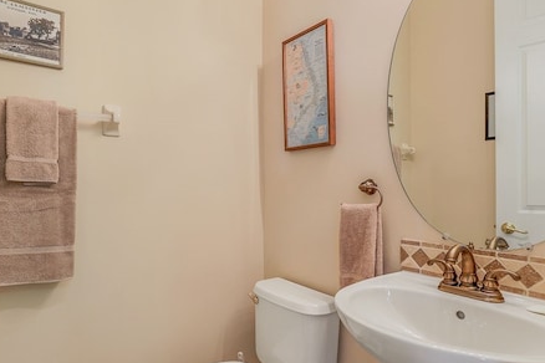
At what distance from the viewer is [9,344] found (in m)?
1.10

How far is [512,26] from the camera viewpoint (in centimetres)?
100

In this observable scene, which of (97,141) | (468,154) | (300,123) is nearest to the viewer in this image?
(468,154)

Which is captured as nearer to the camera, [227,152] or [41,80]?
[41,80]

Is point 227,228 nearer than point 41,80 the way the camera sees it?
No

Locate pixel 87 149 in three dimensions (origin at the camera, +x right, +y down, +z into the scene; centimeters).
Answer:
(-73, -12, 128)

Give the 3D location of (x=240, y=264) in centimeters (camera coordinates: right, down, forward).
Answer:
(-17, 42, 171)

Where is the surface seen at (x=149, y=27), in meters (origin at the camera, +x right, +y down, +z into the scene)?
(-0.53, -0.66, 1.44)

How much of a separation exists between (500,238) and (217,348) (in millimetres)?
1286

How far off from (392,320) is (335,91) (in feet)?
2.93

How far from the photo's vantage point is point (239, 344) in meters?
1.70

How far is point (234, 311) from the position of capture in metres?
1.68

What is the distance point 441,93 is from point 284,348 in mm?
1095

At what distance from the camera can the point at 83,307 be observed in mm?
1255

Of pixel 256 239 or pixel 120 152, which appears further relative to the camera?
pixel 256 239

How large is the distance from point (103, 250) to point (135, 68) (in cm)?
76

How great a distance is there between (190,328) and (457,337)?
109 centimetres

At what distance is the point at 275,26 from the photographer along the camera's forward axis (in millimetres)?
1731

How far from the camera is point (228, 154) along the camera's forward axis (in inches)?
66.2

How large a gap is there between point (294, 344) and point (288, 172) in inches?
30.1

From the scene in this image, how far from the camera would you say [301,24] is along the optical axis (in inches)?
62.8

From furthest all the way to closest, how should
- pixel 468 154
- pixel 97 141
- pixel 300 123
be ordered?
pixel 300 123
pixel 97 141
pixel 468 154

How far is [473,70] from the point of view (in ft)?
3.51
